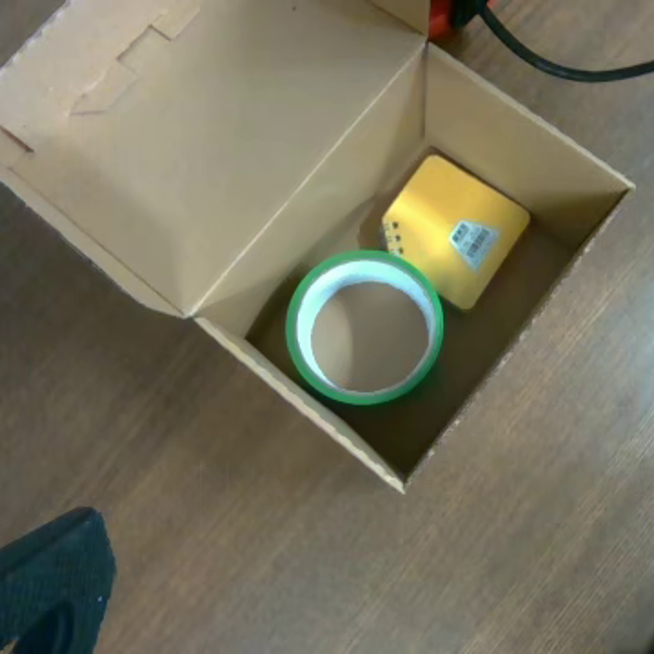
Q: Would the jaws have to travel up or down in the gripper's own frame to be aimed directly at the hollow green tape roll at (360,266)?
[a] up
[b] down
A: b
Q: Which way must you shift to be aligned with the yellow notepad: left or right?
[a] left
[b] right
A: b
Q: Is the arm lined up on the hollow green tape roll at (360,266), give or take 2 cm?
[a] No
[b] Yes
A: a
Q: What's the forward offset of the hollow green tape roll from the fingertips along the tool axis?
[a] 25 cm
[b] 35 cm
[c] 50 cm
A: a
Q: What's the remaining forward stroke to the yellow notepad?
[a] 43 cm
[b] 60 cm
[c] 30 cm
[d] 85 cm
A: c
